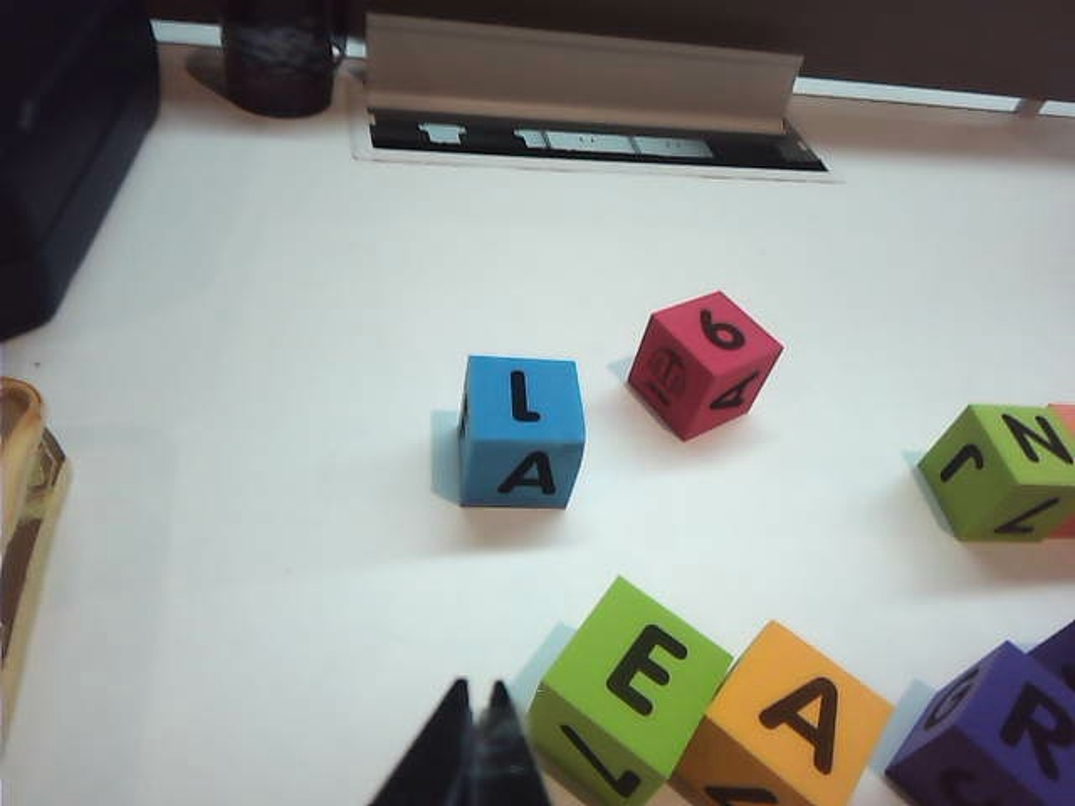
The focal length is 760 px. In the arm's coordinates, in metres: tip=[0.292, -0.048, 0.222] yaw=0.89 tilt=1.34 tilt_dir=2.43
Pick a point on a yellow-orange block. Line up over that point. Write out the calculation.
Yellow-orange block: pixel (797, 727)
Where the gripper would land: below the image
Offset right in the image ~ 0.109 m
Offset up in the image ~ 0.072 m
Image right, in the arm's axes = (cos(yaw), sin(yaw)) = (cos(0.89), sin(0.89)) = (0.629, 0.777)
Image up, in the arm's axes = (-sin(yaw), cos(yaw)) = (-0.777, 0.629)
Move = offset right * image right + offset up * image up = 0.109 * (0.629, 0.777) + 0.072 * (-0.777, 0.629) = (0.013, 0.130) m
Target = tip + move = (0.292, -0.048) + (0.013, 0.130) = (0.305, 0.082) m
Length of the move = sqrt(0.013**2 + 0.130**2) = 0.131 m
Lined up before the move (within 0.02 m)? 0.131 >= 0.02, so no
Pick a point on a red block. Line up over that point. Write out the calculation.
Red block: pixel (706, 365)
Where the gripper would land: below the image
Offset right in the image ~ 0.101 m
Offset up in the image ~ 0.244 m
Image right, in the arm's axes = (cos(yaw), sin(yaw)) = (cos(0.89), sin(0.89)) = (0.629, 0.777)
Image up, in the arm's axes = (-sin(yaw), cos(yaw)) = (-0.777, 0.629)
Move = offset right * image right + offset up * image up = 0.101 * (0.629, 0.777) + 0.244 * (-0.777, 0.629) = (-0.126, 0.232) m
Target = tip + move = (0.292, -0.048) + (-0.126, 0.232) = (0.166, 0.184) m
Length of the move = sqrt((-0.126)**2 + 0.232**2) = 0.264 m
Lined up before the move (within 0.02 m)? 0.264 >= 0.02, so no
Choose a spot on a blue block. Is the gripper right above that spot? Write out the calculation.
Blue block: pixel (523, 432)
Where the gripper would land: below the image
Offset right in the image ~ 0.013 m
Offset up in the image ~ 0.186 m
Image right, in the arm's axes = (cos(yaw), sin(yaw)) = (cos(0.89), sin(0.89)) = (0.629, 0.777)
Image up, in the arm's axes = (-sin(yaw), cos(yaw)) = (-0.777, 0.629)
Move = offset right * image right + offset up * image up = 0.013 * (0.629, 0.777) + 0.186 * (-0.777, 0.629) = (-0.136, 0.127) m
Target = tip + move = (0.292, -0.048) + (-0.136, 0.127) = (0.156, 0.079) m
Length of the move = sqrt((-0.136)**2 + 0.127**2) = 0.186 m
Lined up (within 0.02 m)? 0.186 >= 0.02, so no
